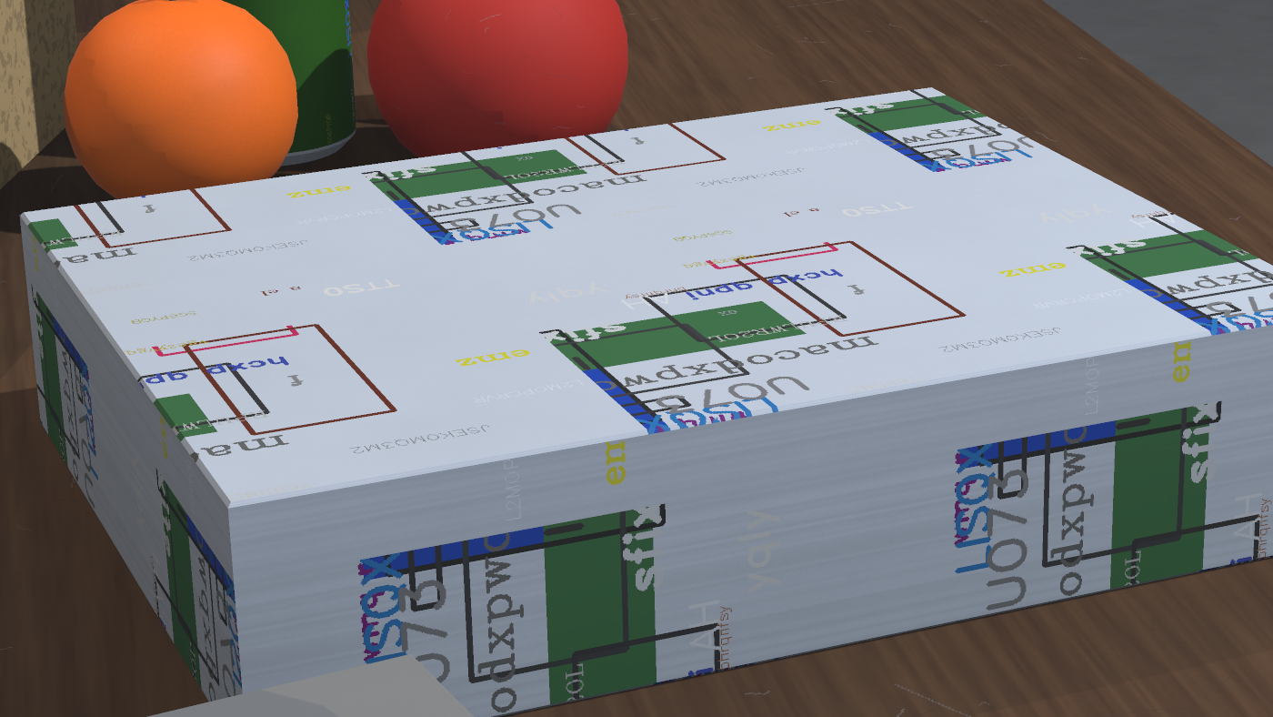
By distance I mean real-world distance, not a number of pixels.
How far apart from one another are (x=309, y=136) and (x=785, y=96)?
160 millimetres

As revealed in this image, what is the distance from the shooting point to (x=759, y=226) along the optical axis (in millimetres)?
677

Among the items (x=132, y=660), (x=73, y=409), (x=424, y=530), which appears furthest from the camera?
(x=73, y=409)

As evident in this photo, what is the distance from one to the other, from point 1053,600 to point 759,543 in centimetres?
7.0

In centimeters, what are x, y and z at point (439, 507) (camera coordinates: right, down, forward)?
(-3.6, 2.7, 55.2)

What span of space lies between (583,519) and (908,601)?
0.247ft

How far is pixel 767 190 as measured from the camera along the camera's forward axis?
70.1 centimetres

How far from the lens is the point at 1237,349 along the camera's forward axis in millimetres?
610

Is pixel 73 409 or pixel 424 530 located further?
pixel 73 409

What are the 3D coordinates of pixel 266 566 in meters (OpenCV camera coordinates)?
(-0.067, 0.038, 0.543)

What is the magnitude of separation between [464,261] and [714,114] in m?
0.31

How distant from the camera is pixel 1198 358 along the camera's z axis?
0.61 m

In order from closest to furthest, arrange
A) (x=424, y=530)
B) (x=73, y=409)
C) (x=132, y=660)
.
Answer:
1. (x=424, y=530)
2. (x=132, y=660)
3. (x=73, y=409)

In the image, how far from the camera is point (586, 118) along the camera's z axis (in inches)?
34.24

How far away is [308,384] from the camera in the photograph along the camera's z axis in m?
0.59

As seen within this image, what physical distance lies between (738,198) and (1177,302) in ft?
0.39

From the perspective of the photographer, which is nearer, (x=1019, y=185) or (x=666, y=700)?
(x=666, y=700)

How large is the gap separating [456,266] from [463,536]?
0.11m

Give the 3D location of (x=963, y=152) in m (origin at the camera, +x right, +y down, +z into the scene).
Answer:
(0.079, -0.050, 0.726)

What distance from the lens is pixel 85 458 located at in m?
0.67

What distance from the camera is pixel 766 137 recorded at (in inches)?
29.20

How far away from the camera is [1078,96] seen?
96.4cm
